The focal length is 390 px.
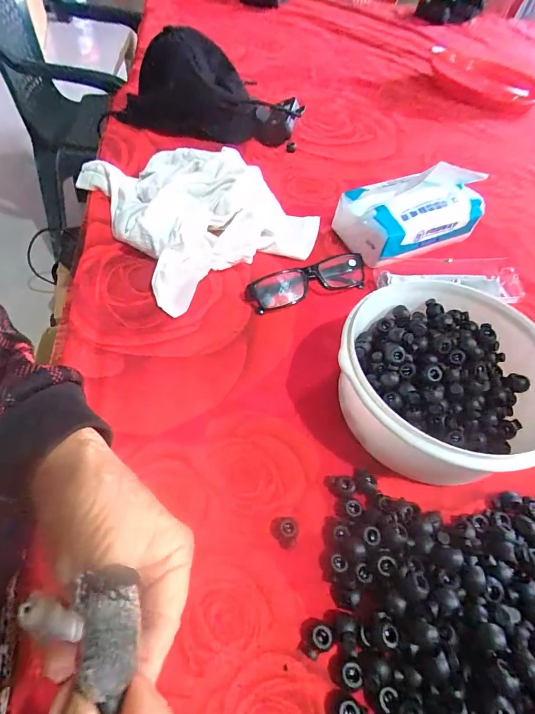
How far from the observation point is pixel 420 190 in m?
0.45

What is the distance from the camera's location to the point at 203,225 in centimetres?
41.7

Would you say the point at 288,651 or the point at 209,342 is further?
the point at 209,342

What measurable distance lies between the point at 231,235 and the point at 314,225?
132 mm

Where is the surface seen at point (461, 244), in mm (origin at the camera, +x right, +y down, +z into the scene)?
(250, -145, 495)

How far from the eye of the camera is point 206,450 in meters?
0.30

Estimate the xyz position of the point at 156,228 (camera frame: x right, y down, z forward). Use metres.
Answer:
(-0.116, -0.135, 0.404)

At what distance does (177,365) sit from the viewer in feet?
1.13

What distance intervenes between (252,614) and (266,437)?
0.12m

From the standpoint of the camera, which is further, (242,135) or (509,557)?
(242,135)

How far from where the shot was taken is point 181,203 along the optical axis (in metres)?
0.43

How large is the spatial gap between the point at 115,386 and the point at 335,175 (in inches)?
17.17

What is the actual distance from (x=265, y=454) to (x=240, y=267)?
0.722ft

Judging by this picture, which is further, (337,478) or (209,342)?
(209,342)

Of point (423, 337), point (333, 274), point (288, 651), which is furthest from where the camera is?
point (333, 274)

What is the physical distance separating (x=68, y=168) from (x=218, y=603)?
0.98 m

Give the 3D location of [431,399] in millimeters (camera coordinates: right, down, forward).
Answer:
(127, 33, 300)

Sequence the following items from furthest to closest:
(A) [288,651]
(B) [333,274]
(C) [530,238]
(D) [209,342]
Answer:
(C) [530,238], (B) [333,274], (D) [209,342], (A) [288,651]

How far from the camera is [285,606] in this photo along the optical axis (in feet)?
0.81

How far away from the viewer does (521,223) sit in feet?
1.79

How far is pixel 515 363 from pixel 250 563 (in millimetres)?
275

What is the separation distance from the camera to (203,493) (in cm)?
28.3

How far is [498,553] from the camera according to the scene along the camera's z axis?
0.25m
